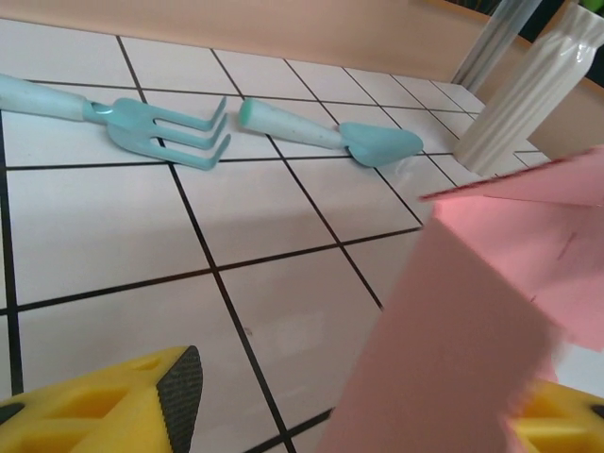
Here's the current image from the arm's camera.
Seen from the reverse side of a transparent slide of this photo, which side of the smooth teal rake at (171, 132) is the fluted white vase at (528, 105) on: left or right?
Answer: Left
A person facing the same way as the camera: which side of the smooth teal rake at (171, 132) is the fluted white vase at (528, 105) on for them, right or left?
Answer: Right
